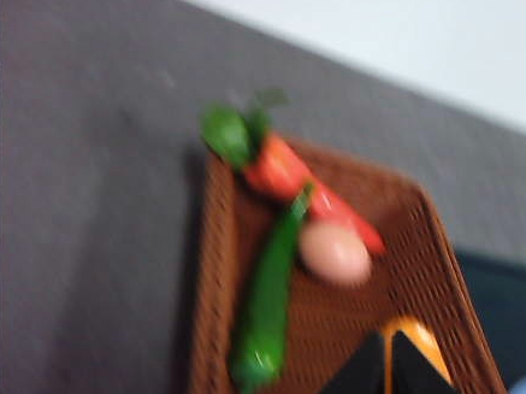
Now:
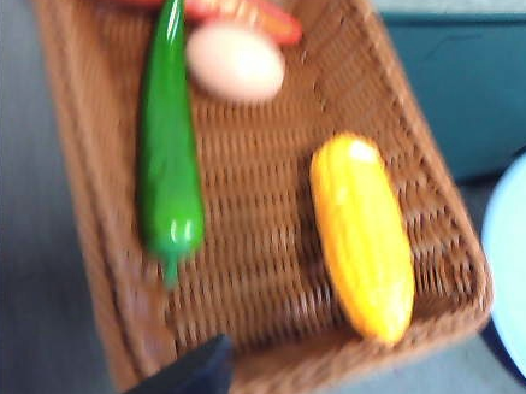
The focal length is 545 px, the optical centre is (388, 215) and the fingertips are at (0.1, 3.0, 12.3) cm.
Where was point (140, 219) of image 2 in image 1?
[233, 345]
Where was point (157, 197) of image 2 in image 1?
[252, 327]
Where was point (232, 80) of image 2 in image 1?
[329, 264]
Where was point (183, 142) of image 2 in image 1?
[281, 295]
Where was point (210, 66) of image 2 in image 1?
[313, 253]
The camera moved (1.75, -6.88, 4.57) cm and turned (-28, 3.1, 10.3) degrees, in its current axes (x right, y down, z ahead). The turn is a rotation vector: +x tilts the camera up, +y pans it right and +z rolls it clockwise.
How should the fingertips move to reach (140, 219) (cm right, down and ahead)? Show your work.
Same point in image 1: (233, 345)
Lens distortion: small
With the camera's turn undone = (233, 345) rotated by (28, -3.1, -10.3) degrees = (203, 104)
Disparity in y = 104 - 219 = -115 px
Pixels from centre = 104 - 215 = -111 px
Depth = (focal length · move down - pixels from centre · move ahead) / disparity = (545 · (-6.88) - (-111) · 4.57) / (-115) = (-3749.6 - (-507.27)) / (-115) = -3242.33 / (-115) = 28.2 cm
Right of the camera = (x - centre x) · depth / focal length = (140 - 388) · 28.2 / 545 = -12.8 cm
Down from the camera = (y - centre y) · depth / focal length = (219 - 215) · 28.2 / 545 = 0.2 cm
Offset = (right, down, depth) - fingertips = (-12.8, 0.2, 28.2) - (0.1, 3.0, 12.3) = (-12.9, -2.8, 15.9) cm
Would closing now pinch that exact spot? no
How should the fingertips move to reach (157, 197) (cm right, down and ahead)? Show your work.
Same point in image 1: (252, 327)
Lens distortion: small
With the camera's turn undone = (252, 327) rotated by (28, -3.1, -10.3) degrees = (217, 82)
Disparity in y = 82 - 197 = -115 px
Pixels from centre = 82 - 215 = -133 px
Depth = (focal length · move down - pixels from centre · move ahead) / disparity = (545 · (-6.88) - (-133) · 4.57) / (-115) = (-3749.6 - (-607.81)) / (-115) = -3141.79 / (-115) = 27.3 cm
Right of the camera = (x - centre x) · depth / focal length = (157 - 388) · 27.3 / 545 = -11.6 cm
Down from the camera = (y - centre y) · depth / focal length = (197 - 215) · 27.3 / 545 = -0.9 cm
Offset = (right, down, depth) - fingertips = (-11.6, -0.9, 27.3) - (0.1, 3.0, 12.3) = (-11.7, -3.9, 15.0) cm
Would closing now pinch that exact spot? no
